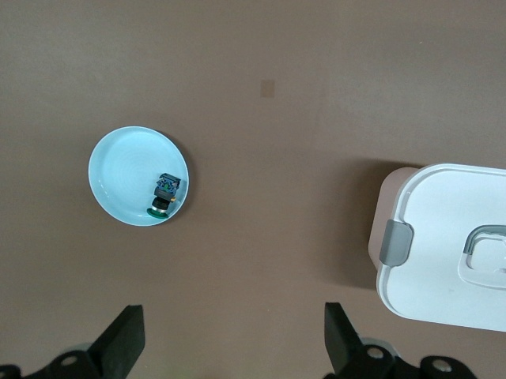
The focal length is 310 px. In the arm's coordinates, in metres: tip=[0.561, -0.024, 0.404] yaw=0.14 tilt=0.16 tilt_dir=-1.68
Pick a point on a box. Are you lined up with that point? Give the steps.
Box: pixel (443, 260)
Going straight down, the gripper lands at: (258, 173)
Gap right in the picture: about 0.262 m
Gap up in the picture: about -0.100 m
Picture right, in the arm's axes = (cos(yaw), sin(yaw)) = (cos(0.14), sin(0.14)) = (0.990, 0.140)
Picture up, in the arm's axes = (-sin(yaw), cos(yaw)) = (-0.140, 0.990)
Move = gap right * picture right + gap up * picture up = 0.262 * (0.990, 0.140) + (-0.100) * (-0.140, 0.990) = (0.273, -0.062) m
Goal = tip + move = (0.561, -0.024) + (0.273, -0.062) = (0.834, -0.086) m
Distance to move = sqrt(0.273^2 + (-0.062)^2) = 0.280 m
Lined up (within 0.02 m)? 0.280 >= 0.02, so no
